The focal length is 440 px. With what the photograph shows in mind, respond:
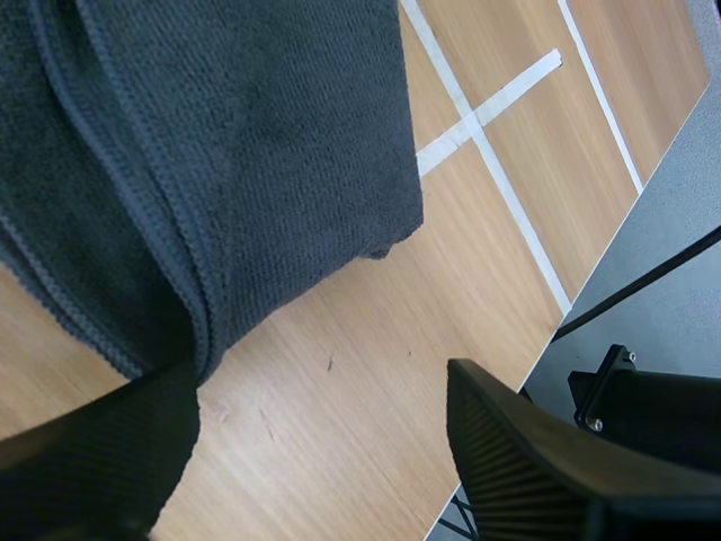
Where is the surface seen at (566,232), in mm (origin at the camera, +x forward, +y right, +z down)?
(309, 140, -25)

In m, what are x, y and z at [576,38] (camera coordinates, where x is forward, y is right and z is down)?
(0.345, 0.165, -0.182)

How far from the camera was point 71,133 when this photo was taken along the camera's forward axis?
10.8 cm

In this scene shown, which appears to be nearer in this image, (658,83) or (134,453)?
(134,453)

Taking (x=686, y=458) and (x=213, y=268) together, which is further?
(x=686, y=458)

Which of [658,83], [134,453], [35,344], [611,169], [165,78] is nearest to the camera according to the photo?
[134,453]

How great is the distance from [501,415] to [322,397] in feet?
0.389

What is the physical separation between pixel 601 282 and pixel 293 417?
2.642ft

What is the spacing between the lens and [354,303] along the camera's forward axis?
201mm

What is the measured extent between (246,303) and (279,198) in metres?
0.034

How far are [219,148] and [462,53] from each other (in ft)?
0.648

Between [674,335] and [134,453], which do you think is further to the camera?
[674,335]

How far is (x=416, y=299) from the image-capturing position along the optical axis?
22.2cm

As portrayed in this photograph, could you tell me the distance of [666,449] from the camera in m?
0.274

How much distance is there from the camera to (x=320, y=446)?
7.26 inches

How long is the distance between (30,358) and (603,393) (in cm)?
34.3

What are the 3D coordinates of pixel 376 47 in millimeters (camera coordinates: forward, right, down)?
(172, 3, -87)

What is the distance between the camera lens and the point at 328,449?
18.6 cm

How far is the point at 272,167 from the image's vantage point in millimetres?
134

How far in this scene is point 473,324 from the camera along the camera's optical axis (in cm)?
24.5

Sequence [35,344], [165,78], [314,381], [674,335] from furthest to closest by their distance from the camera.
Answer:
[674,335], [314,381], [35,344], [165,78]

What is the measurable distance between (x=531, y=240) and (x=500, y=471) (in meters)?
0.226

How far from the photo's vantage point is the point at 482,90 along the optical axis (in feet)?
0.884
